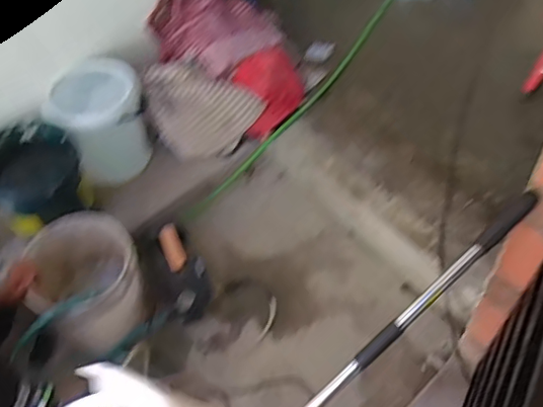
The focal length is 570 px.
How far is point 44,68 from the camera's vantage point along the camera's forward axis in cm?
178.2

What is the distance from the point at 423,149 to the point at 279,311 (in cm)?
66.2

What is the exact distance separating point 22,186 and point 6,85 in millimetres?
387

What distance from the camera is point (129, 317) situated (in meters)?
1.548

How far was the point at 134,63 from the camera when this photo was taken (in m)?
1.904

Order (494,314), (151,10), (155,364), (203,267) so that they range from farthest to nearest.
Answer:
(151,10)
(203,267)
(155,364)
(494,314)

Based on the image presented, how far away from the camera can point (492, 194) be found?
1.721m

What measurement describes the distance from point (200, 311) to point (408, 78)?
4.336ft

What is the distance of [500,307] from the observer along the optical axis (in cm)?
121.5

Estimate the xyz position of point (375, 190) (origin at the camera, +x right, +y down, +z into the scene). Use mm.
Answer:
(308, -38, 1688)

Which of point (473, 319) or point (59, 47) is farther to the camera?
point (59, 47)

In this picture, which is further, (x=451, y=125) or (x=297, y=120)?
(x=297, y=120)

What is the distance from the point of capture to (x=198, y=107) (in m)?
1.845

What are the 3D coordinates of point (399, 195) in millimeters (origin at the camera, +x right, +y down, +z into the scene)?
(376, -22, 1670)

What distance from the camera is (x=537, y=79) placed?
169.4 centimetres

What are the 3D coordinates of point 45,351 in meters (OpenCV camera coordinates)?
(-0.688, 0.451, 1.729)

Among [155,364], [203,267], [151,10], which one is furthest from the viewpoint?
[151,10]

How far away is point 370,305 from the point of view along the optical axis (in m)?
1.753

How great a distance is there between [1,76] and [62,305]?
0.774 metres

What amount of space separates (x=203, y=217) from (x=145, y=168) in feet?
0.837

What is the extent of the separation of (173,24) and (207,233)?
71.3cm

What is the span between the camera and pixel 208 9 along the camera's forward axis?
1962 mm

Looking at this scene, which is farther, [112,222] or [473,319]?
[112,222]
